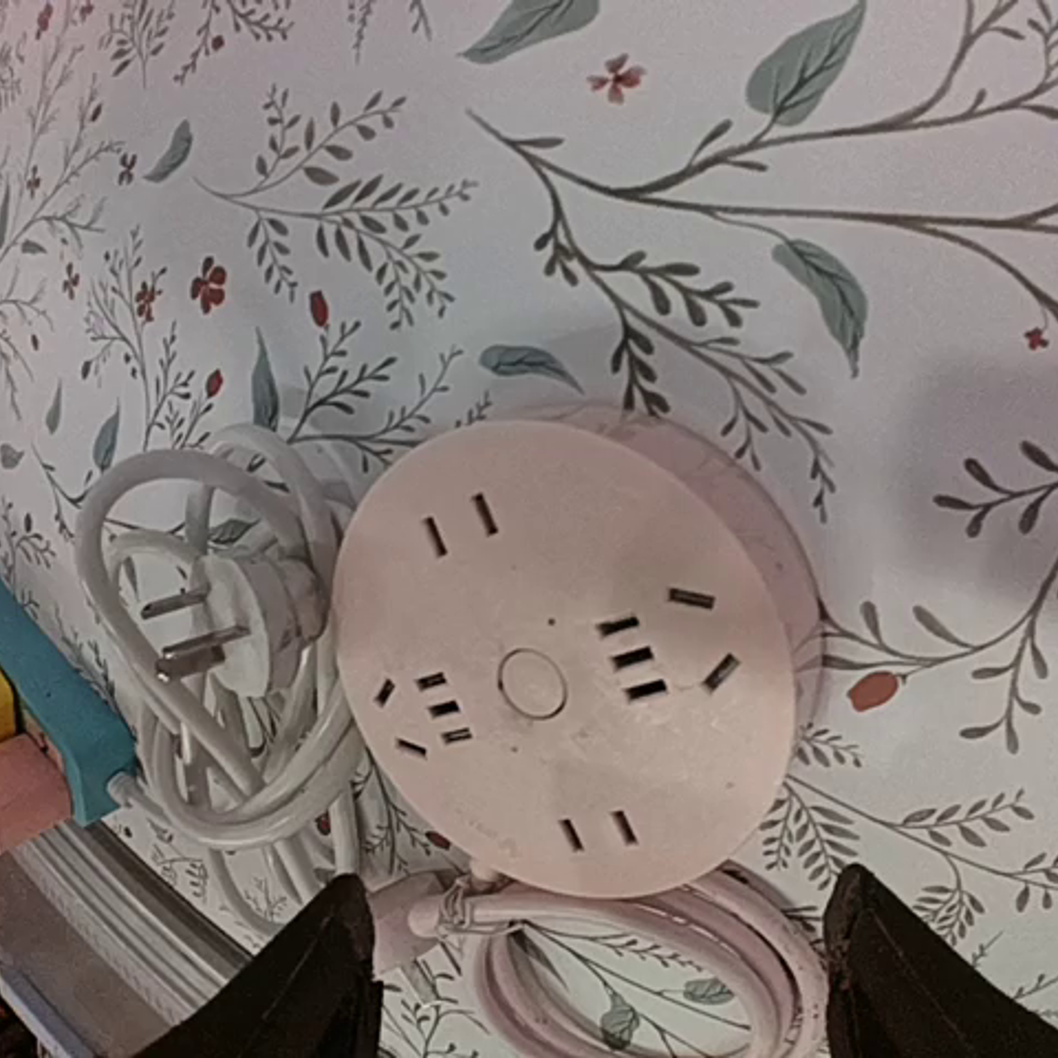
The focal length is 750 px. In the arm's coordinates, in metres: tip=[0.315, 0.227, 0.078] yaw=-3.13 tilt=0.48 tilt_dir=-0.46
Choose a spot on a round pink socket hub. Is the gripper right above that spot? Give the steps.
Round pink socket hub: pixel (574, 605)
Going straight down, the gripper lands at: (691, 772)
Error right in the image ≈ -0.023 m
Error up in the image ≈ 0.029 m
Image right, in the arm's axes = (cos(yaw), sin(yaw)) = (cos(-3.13), sin(-3.13)) = (-1.000, -0.012)
Image up, in the arm's axes = (-sin(yaw), cos(yaw)) = (0.012, -1.000)
Move = error right × image right + error up × image up = -0.023 × (-1.000, -0.012) + 0.029 × (0.012, -1.000) = (0.023, -0.029) m
Goal = tip + move = (0.315, 0.227) + (0.023, -0.029) = (0.338, 0.198) m
Length of the move = √(0.023² + (-0.029)²) = 0.037 m
Lined up (within 0.02 m)? 0.037 ≥ 0.02, so no
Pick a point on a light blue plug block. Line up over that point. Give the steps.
Light blue plug block: pixel (60, 706)
Going straight down, the gripper lands at: (691, 772)
Error right in the image ≈ -0.275 m
Error up in the image ≈ -0.056 m (measured in the arm's xy plane; from this camera angle, the point appears above the landing spot)
Image right, in the arm's axes = (cos(yaw), sin(yaw)) = (cos(-3.13), sin(-3.13)) = (-1.000, -0.012)
Image up, in the arm's axes = (-sin(yaw), cos(yaw)) = (0.012, -1.000)
Move = error right × image right + error up × image up = -0.275 × (-1.000, -0.012) + (-0.056) × (0.012, -1.000) = (0.274, 0.059) m
Goal = tip + move = (0.315, 0.227) + (0.274, 0.059) = (0.589, 0.286) m
Length of the move = √(0.274² + 0.059²) = 0.280 m
Already lined up (within 0.02 m)? 0.280 ≥ 0.02, so no
